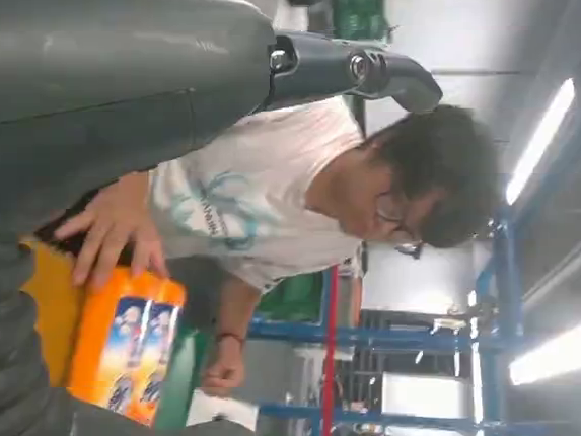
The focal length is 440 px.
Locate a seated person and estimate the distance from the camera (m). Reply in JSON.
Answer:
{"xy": [309, 190], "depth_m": 0.744}

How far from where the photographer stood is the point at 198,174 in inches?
30.91

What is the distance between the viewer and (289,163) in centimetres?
74.4

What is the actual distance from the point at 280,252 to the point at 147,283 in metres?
0.274

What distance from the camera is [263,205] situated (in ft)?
2.529

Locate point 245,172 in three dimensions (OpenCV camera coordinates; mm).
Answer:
(-74, -78, 761)

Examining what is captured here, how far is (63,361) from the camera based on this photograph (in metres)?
0.557

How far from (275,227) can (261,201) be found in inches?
2.18

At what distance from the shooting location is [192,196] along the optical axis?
795mm

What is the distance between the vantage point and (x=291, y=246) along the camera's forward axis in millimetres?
818

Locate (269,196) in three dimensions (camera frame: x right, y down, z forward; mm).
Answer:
(-34, -38, 763)

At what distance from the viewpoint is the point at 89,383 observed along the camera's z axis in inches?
21.76

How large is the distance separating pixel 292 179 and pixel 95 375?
15.68 inches

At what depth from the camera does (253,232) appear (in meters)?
0.798

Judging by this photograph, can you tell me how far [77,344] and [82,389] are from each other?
5.4 cm
